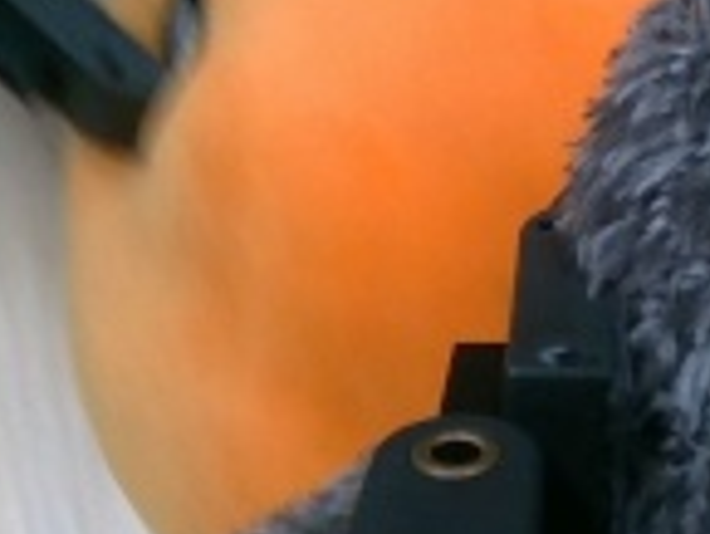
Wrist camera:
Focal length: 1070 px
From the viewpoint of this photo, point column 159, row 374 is 6.1 inches away.
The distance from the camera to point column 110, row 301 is 6.4 inches.
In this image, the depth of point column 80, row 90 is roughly 6.4 inches.
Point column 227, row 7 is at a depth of 5.9 inches.
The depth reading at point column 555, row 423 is 2.9 inches.
